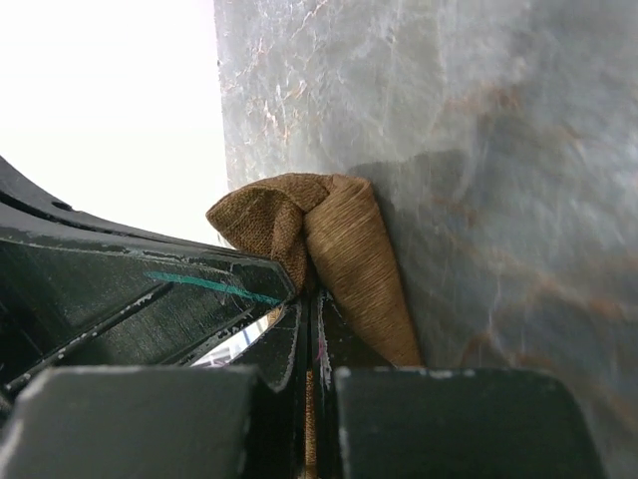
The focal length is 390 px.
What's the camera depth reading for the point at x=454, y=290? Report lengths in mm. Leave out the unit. 105
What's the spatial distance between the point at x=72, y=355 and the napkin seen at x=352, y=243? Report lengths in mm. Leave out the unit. 89
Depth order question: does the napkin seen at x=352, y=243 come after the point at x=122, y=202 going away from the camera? no
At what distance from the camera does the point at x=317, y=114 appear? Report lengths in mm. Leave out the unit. 160
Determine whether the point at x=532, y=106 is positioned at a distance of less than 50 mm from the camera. no
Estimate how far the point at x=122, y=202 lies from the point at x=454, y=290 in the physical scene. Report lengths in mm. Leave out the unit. 434
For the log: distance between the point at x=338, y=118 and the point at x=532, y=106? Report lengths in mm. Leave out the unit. 82
